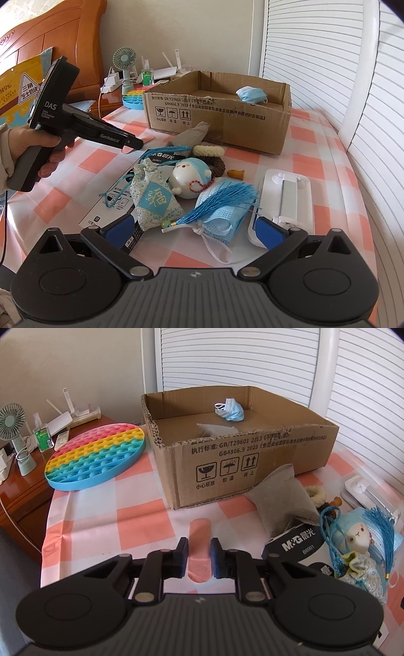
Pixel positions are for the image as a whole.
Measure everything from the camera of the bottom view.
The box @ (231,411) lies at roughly 30.9 centimetres from the camera.
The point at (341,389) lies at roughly 30.2 centimetres from the camera.
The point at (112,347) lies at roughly 56.5 centimetres from the camera.
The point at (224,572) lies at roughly 10.5 centimetres from the camera.
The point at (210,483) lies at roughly 18.7 centimetres from the camera.
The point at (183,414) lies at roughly 37.1 centimetres from the camera.
